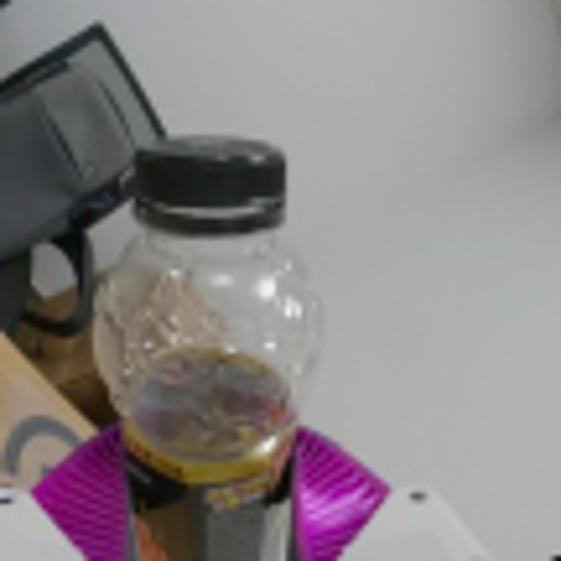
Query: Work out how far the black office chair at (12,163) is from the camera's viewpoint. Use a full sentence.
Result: The black office chair at (12,163) sits 78.7 cm from the camera.
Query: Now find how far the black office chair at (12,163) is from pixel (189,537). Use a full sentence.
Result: A string stretched from pixel (189,537) to the black office chair at (12,163) would measure 90.8 cm.
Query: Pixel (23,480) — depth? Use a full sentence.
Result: Seen from the camera, pixel (23,480) lies at a depth of 32.8 cm.
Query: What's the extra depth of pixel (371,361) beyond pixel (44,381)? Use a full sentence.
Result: Along the optical axis, pixel (371,361) is offset behind pixel (44,381) by 82.4 cm.
